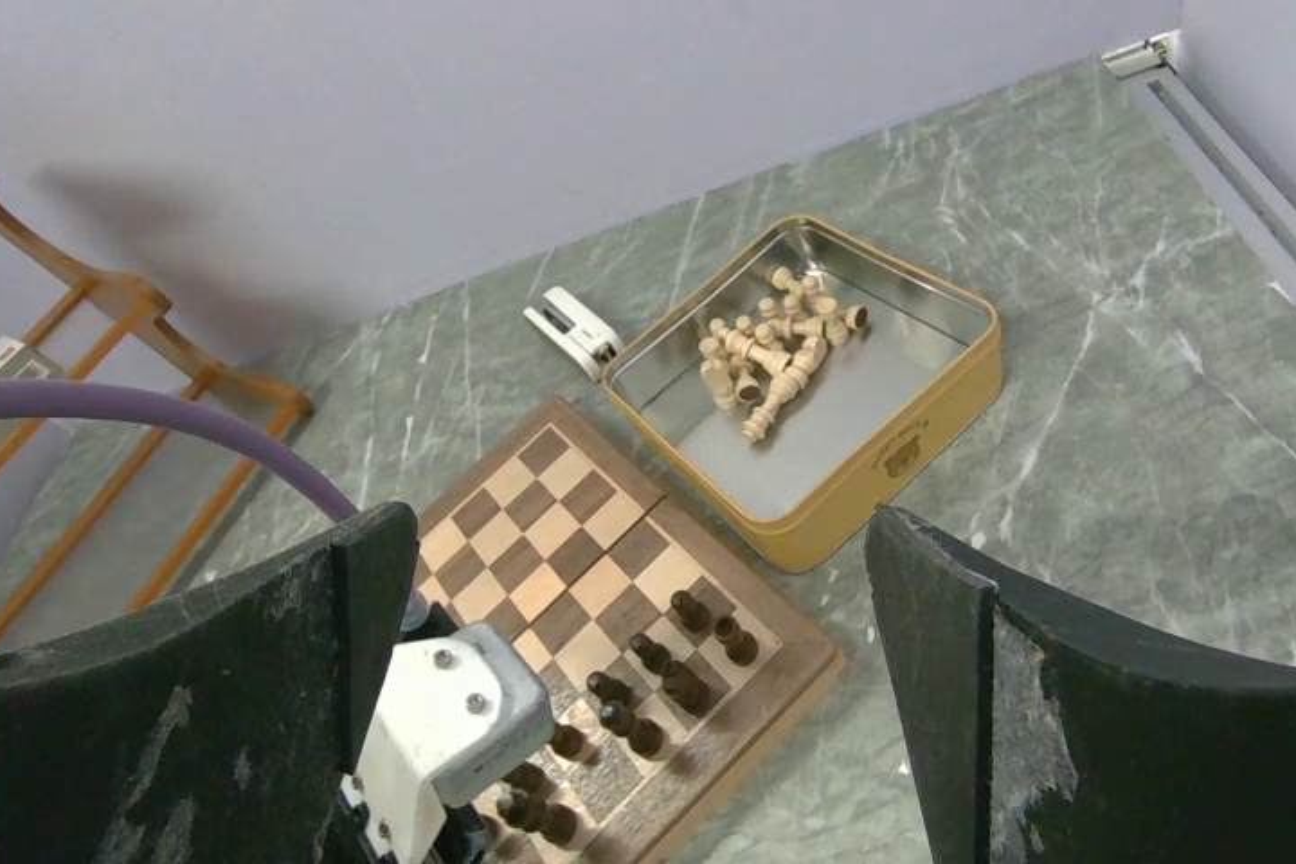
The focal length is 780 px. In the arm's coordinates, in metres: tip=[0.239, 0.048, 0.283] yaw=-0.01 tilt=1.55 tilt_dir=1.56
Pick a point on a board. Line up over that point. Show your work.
Board: at (562, 548)
Spot straight below the gripper: (885, 832)
Offset right in the picture ≈ -0.165 m
Offset up in the picture ≈ 0.168 m
Picture right, in the arm's axes = (cos(yaw), sin(yaw)) = (cos(-0.01), sin(-0.01)) = (1.000, -0.010)
Picture up, in the arm's axes = (-sin(yaw), cos(yaw)) = (0.010, 1.000)
Move = offset right · picture right + offset up · picture up = -0.165 · (1.000, -0.010) + 0.168 · (0.010, 1.000) = (-0.163, 0.170) m
Target = tip + move = (0.239, 0.048) + (-0.163, 0.170) = (0.076, 0.218) m
Length of the move = √((-0.163)² + 0.170²) = 0.236 m
Lined up to begin with (within 0.02 m)? 0.236 ≥ 0.02, so no
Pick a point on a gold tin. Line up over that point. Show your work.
Gold tin: at (875, 450)
Spot straight below the gripper: (885, 832)
Offset right in the picture ≈ 0.032 m
Offset up in the picture ≈ 0.172 m
Picture right, in the arm's axes = (cos(yaw), sin(yaw)) = (cos(-0.01), sin(-0.01)) = (1.000, -0.010)
Picture up, in the arm's axes = (-sin(yaw), cos(yaw)) = (0.010, 1.000)
Move = offset right · picture right + offset up · picture up = 0.032 · (1.000, -0.010) + 0.172 · (0.010, 1.000) = (0.034, 0.172) m
Target = tip + move = (0.239, 0.048) + (0.034, 0.172) = (0.273, 0.220) m
Length of the move = √(0.034² + 0.172²) = 0.175 m
Lined up to begin with (within 0.02 m)? 0.175 ≥ 0.02, so no
